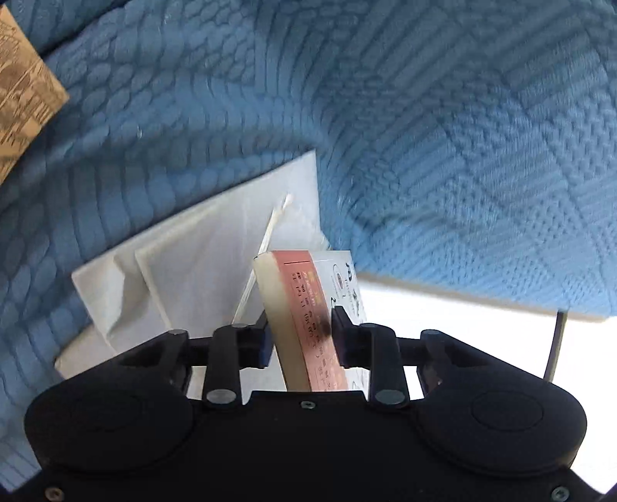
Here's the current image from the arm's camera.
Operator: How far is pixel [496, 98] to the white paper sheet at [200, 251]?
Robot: approx. 19.2cm
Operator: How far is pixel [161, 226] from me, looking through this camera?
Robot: approx. 11.3cm
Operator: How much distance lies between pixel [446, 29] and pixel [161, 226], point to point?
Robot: approx. 18.7cm
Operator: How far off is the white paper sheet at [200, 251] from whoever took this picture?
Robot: approx. 13.4cm
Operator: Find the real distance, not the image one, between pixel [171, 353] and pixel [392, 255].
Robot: approx. 27.9cm
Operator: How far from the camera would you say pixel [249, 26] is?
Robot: approx. 10.9cm
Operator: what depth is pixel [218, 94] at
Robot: approx. 11.2cm
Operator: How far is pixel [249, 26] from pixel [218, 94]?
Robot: approx. 4.1cm
